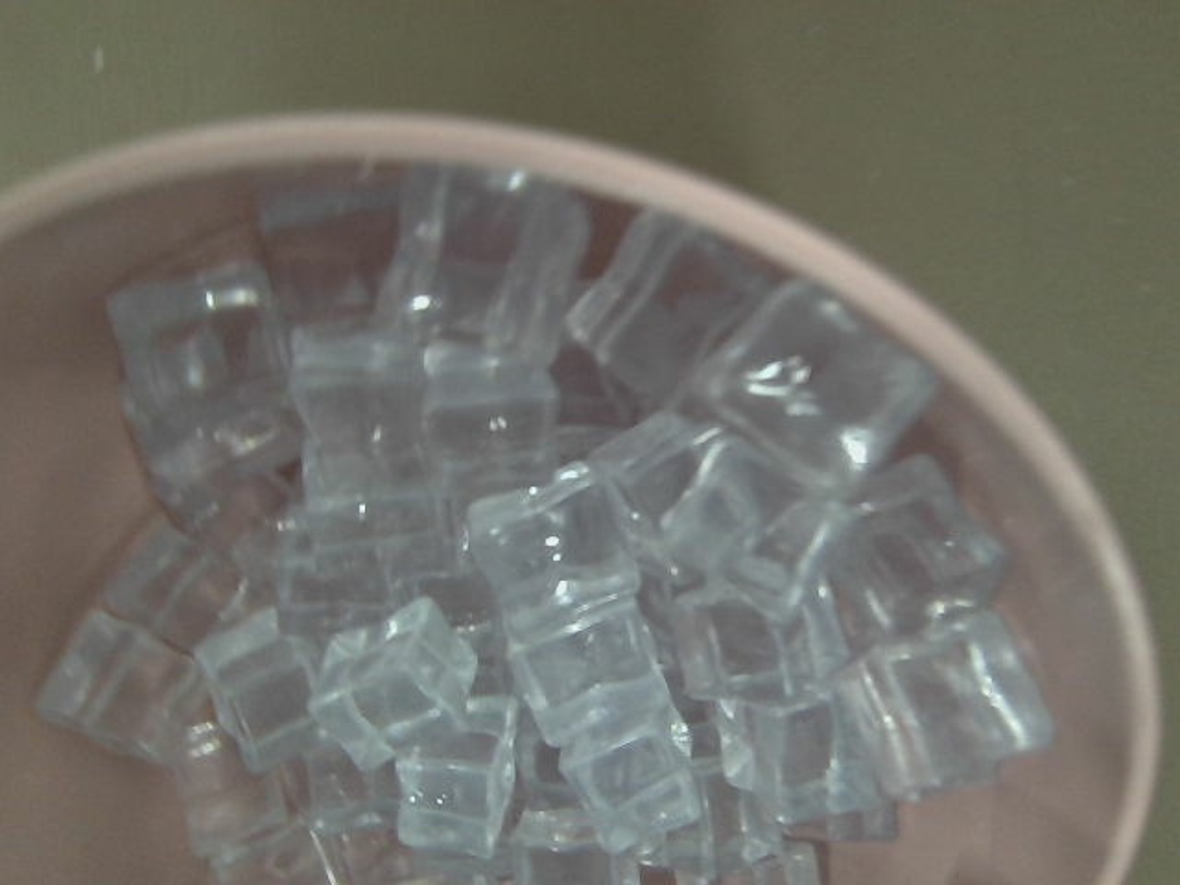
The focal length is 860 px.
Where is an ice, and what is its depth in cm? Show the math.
Position in the image: (137, 699)
Opposite edges: (63, 656), (184, 727)
Size in pixels = √((184 − 63)² + (727 − 656)²) = 140 px
Real size ≈ 2.7 cm
Depth = focal length × real size / size in pixels = 860 × 2.7 / 140 = 16.6 cm
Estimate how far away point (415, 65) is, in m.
0.171
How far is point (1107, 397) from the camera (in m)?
0.193
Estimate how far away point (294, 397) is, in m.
0.149
